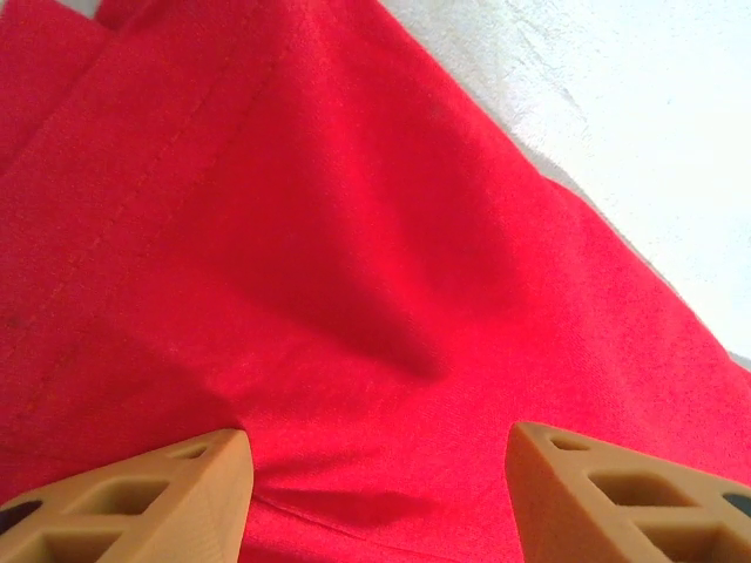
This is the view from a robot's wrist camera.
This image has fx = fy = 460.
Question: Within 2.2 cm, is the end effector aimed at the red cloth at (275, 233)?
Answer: No

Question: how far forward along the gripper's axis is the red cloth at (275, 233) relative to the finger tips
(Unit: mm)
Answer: 17 mm

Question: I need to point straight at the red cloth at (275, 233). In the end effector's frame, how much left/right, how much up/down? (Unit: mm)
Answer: Left by 20 mm, up by 40 mm

